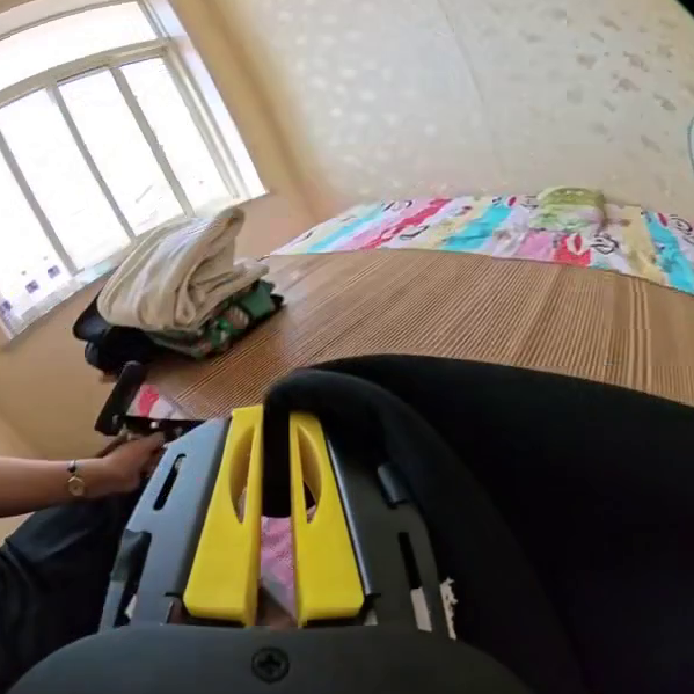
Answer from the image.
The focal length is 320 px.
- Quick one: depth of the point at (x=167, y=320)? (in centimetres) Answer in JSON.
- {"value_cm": 55.9}
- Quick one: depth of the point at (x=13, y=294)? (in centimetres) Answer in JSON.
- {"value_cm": 105.9}
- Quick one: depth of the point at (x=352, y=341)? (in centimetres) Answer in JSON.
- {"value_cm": 59.0}
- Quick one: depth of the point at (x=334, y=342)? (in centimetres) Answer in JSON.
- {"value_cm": 60.4}
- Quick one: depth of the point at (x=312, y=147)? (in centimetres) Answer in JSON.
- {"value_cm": 183.1}
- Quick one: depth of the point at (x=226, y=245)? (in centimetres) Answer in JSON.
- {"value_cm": 67.6}
